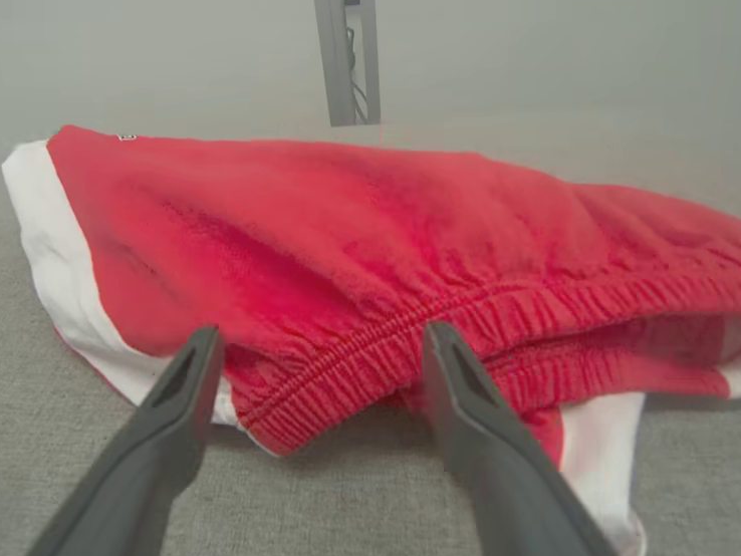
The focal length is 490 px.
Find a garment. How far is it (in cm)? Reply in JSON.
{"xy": [616, 293], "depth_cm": 13.7}
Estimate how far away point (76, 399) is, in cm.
18.4
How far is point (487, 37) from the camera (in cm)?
56.9
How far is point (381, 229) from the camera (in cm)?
15.0
